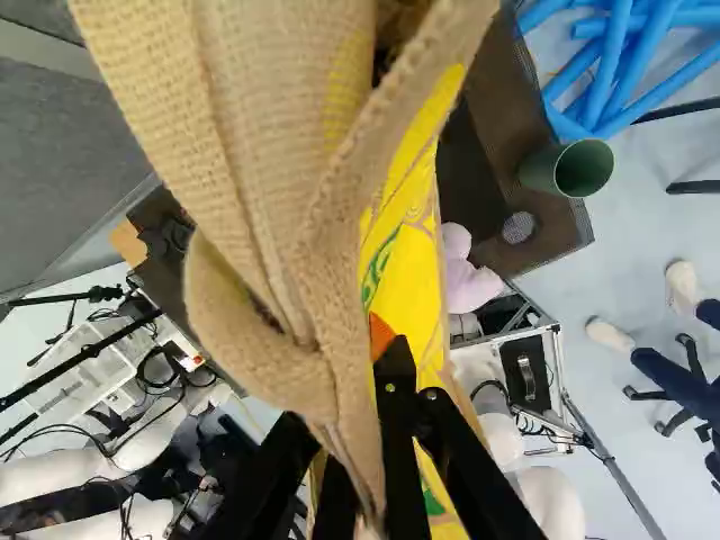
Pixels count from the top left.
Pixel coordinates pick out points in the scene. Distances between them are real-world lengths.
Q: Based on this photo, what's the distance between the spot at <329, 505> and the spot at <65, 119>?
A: 57.6 cm
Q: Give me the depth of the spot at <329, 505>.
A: 8.3 cm
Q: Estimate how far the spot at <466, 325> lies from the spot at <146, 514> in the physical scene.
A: 110.8 cm
